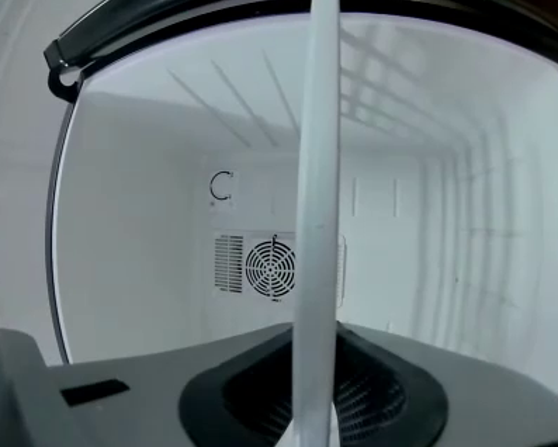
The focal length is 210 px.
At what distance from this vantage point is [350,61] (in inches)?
4.43

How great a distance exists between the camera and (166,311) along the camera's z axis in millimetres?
263

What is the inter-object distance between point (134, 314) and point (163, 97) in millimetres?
224

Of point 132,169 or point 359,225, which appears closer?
point 132,169

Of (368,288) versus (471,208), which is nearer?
(471,208)

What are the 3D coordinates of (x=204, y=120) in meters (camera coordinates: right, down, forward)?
(-0.082, -0.107, 0.212)

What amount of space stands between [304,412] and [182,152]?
1.010 ft

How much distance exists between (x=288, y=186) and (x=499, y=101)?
25.4cm

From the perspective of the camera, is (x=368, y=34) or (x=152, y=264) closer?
(x=368, y=34)

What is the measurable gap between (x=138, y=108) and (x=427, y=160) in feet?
1.11

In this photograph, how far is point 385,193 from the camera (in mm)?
249

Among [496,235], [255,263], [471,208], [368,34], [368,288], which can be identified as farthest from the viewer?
[255,263]

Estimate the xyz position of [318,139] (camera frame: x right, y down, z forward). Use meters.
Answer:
(0.014, -0.032, 0.076)

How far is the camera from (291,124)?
0.21 metres

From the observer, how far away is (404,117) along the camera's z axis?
163 millimetres

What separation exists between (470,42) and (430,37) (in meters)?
0.03

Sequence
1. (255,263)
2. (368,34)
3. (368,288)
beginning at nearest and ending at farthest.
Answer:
(368,34) → (368,288) → (255,263)

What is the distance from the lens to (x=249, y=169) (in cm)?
30.7

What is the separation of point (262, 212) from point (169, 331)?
204 millimetres

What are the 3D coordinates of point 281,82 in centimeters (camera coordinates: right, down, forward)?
(-0.1, -11.0, 14.8)

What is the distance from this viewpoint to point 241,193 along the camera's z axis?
31.0cm

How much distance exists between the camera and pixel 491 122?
0.13 metres

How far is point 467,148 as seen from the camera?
0.581 feet
